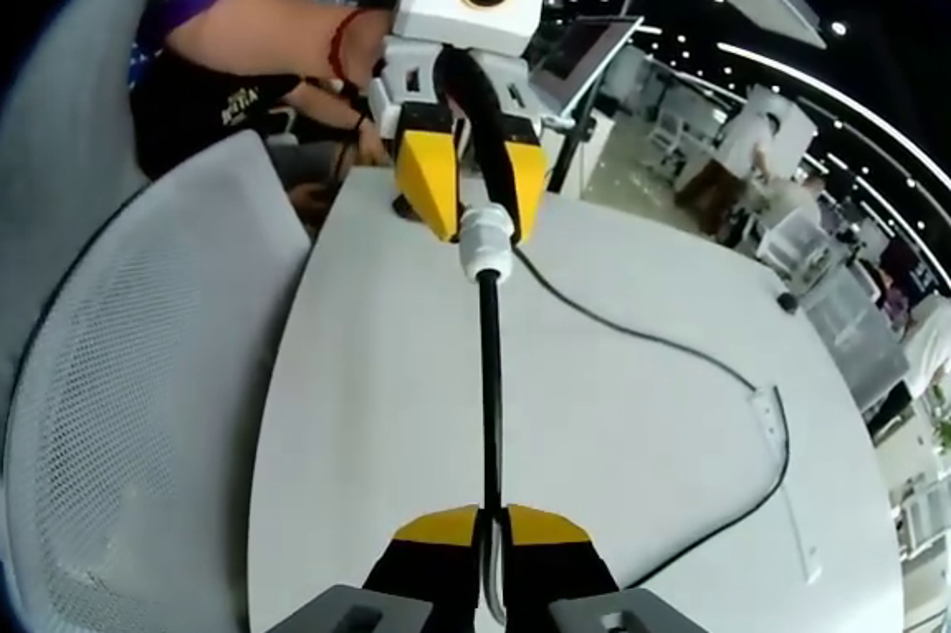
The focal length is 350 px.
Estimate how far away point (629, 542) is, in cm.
23.8
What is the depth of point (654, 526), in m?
0.251
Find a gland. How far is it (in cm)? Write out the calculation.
Pixel: (485, 243)
Edges: (457, 246), (511, 243)
Size in pixels = √((511 − 457)² + (246 − 243)²) = 54 px
True size ≈ 1.9 cm
Distance = focal length × true size / size in pixels = 350 × 1.9 / 54 = 12.3 cm
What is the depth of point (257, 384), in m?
0.272
